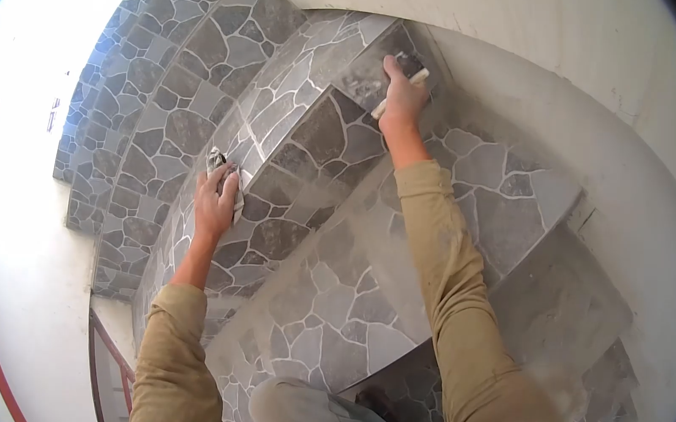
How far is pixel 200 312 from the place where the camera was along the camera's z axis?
327 mm

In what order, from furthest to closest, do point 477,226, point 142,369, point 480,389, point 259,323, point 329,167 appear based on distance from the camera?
1. point 259,323
2. point 329,167
3. point 477,226
4. point 142,369
5. point 480,389

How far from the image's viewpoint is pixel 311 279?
0.575 m

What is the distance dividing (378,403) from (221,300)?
50.4 centimetres

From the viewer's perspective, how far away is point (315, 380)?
477 mm

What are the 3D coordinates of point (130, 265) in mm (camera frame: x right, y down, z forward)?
(-819, 204, 774)

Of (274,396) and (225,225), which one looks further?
(225,225)

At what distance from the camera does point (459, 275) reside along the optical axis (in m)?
0.292

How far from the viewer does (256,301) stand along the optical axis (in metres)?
0.666

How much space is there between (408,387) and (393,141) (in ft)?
1.967

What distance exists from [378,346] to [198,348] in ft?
1.020

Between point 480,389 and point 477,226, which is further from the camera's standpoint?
point 477,226

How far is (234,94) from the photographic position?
0.613 metres

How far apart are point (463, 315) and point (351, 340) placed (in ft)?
0.910

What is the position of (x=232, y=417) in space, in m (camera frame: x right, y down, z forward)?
(-0.335, 0.657, 0.590)

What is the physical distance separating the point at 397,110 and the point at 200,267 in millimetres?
380

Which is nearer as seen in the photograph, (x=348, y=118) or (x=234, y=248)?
(x=348, y=118)

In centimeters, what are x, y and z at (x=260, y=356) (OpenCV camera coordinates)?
(-20.7, 39.1, 60.3)

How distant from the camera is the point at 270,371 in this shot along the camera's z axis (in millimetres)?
565

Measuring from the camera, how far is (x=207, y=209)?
0.413 m

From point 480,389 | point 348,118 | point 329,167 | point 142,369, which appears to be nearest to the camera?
point 480,389

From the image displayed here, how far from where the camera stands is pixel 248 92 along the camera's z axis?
594 mm

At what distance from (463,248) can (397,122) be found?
0.642 ft
